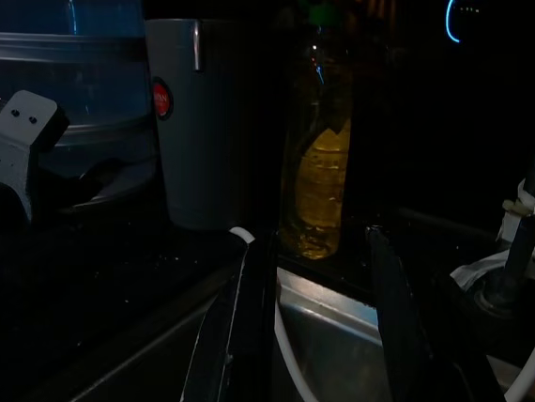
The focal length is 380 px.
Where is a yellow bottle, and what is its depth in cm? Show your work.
Location: (313, 176)
Edge pixels: (305, 256), (331, 5)
Apparent span = √((331 − 305)² + (256 − 5)²) = 252 px
Actual span ≈ 26.6 cm
Depth = focal length × actual span ÷ apparent span = 380 × 26.6 ÷ 252 = 40.1 cm
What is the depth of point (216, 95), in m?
0.408
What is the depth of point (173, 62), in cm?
40.1
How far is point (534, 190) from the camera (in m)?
0.311
